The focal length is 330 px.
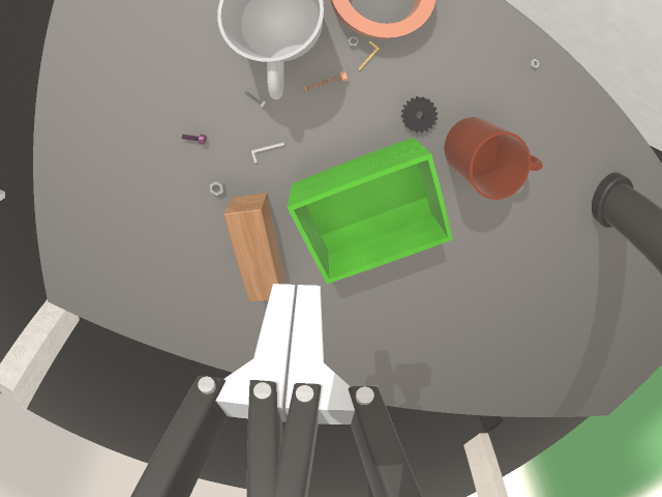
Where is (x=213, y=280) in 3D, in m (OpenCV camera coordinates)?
(-0.167, 0.045, 0.453)

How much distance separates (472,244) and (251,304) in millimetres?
329

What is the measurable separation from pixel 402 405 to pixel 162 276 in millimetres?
535

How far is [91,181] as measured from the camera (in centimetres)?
36.3

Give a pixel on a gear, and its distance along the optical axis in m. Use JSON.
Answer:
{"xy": [413, 111], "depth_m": 0.333}

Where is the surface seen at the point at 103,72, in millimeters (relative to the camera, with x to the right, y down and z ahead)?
(-269, -208, 292)

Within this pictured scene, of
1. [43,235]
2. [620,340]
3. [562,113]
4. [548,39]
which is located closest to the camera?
[548,39]

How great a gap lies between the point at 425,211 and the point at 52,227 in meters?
0.557

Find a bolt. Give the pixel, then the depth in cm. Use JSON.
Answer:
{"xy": [326, 82], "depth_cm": 31.6}

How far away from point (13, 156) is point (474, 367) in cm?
219.9

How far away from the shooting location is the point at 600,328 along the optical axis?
56.9 cm

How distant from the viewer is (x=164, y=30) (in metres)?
0.277

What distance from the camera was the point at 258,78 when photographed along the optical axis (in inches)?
12.45

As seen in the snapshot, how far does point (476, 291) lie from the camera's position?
0.482 m

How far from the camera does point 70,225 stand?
39.5 cm

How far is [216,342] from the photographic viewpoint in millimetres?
523

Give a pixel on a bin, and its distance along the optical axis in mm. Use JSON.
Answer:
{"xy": [370, 210], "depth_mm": 401}

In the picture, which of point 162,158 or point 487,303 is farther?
point 487,303

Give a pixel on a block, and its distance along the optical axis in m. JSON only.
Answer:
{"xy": [254, 244], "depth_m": 0.369}

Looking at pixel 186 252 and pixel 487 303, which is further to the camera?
pixel 487 303

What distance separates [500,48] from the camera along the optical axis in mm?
297

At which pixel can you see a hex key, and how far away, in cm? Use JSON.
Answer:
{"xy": [265, 148], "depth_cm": 35.6}

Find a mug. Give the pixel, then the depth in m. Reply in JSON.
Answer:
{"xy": [271, 32], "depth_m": 0.287}
